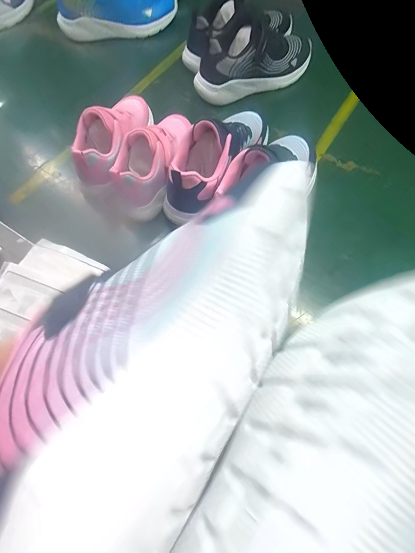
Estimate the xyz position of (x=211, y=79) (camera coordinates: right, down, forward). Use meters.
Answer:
(0.006, -0.335, 0.500)

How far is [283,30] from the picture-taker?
22.49 inches

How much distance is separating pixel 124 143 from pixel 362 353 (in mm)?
386

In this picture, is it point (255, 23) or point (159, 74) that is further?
point (159, 74)

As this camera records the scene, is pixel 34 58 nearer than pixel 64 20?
No

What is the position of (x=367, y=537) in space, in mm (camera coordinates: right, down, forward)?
(49, 80, 90)

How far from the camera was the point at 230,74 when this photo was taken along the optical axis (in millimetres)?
489

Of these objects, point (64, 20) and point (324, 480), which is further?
point (64, 20)

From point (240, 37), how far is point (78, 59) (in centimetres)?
38.9

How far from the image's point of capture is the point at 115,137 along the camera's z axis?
0.407 metres

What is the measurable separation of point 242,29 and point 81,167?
35.4 cm

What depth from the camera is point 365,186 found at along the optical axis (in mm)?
464

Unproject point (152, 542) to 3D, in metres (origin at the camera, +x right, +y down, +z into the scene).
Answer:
(-0.021, 0.103, 0.113)

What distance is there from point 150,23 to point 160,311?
2.355 ft

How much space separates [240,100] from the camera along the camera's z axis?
1.766 ft

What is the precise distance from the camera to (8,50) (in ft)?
2.109

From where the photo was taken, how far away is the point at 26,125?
2.552ft

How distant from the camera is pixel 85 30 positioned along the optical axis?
22.95 inches

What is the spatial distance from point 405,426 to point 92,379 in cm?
11.6

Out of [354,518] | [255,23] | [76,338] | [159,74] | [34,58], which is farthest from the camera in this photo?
[34,58]

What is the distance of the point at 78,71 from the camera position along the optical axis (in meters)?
0.689

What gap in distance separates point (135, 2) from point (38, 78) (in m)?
0.299

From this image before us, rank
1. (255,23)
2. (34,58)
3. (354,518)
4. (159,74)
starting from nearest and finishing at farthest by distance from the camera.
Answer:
(354,518), (255,23), (159,74), (34,58)
